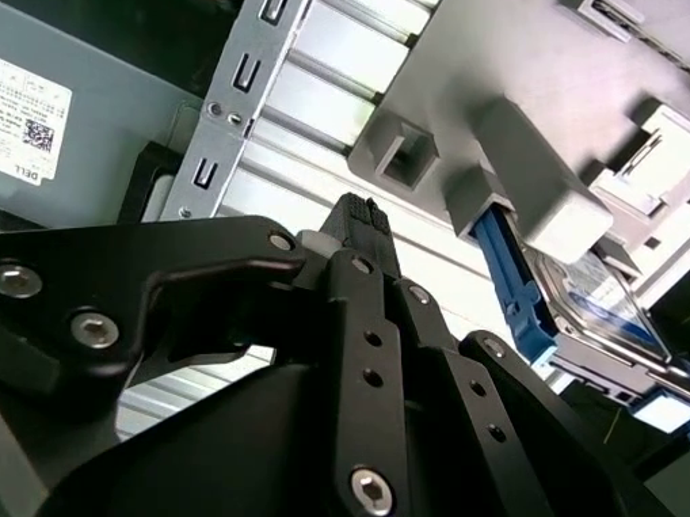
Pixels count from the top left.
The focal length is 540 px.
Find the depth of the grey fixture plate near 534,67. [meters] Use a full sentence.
The grey fixture plate near 534,67 lies at roughly 0.327 m from the camera.

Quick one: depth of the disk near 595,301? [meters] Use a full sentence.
From the viewpoint of this photo, the disk near 595,301 is 0.289 m away.

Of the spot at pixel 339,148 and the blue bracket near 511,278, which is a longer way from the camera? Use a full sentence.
Comparing how far the spot at pixel 339,148 and the blue bracket near 511,278 are from the camera, the farther is the spot at pixel 339,148.

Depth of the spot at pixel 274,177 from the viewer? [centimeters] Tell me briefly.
The depth of the spot at pixel 274,177 is 37.2 cm.

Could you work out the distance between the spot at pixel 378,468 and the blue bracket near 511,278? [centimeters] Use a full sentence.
distance from the spot at pixel 378,468 to the blue bracket near 511,278 is roughly 23.3 cm

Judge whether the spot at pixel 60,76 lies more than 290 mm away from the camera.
No

